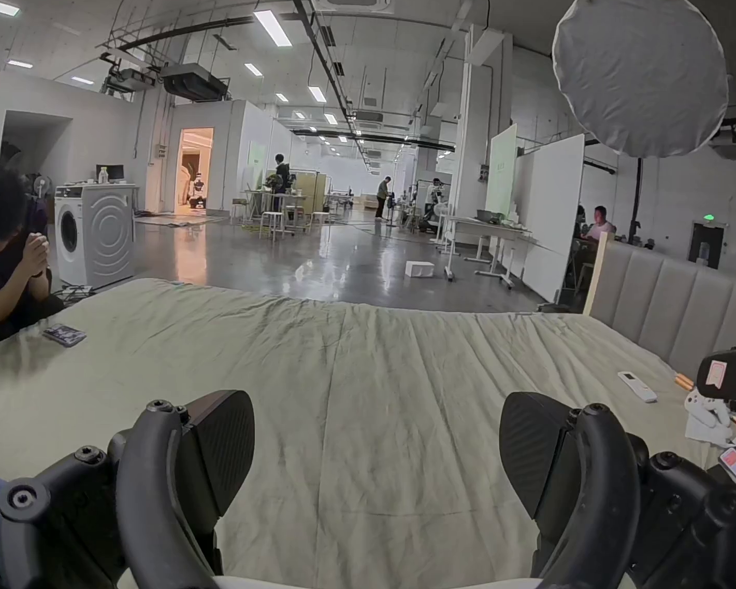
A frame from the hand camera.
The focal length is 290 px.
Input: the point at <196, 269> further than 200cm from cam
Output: Yes.
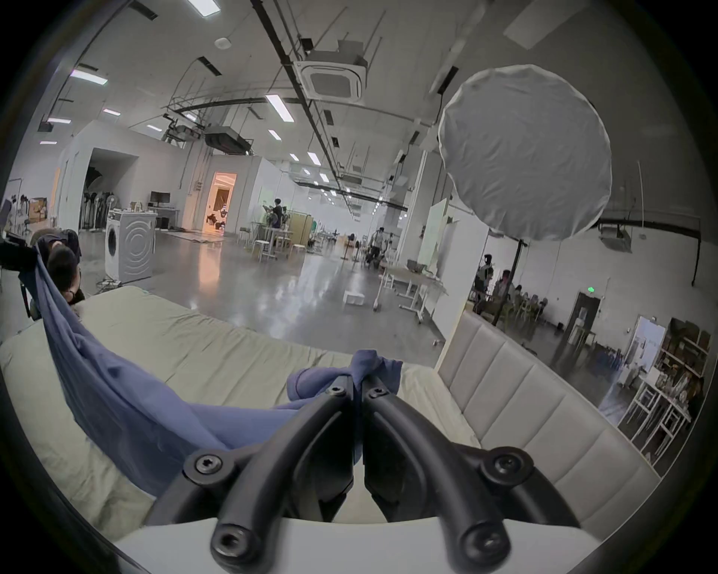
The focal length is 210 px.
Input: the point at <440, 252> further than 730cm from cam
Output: No.
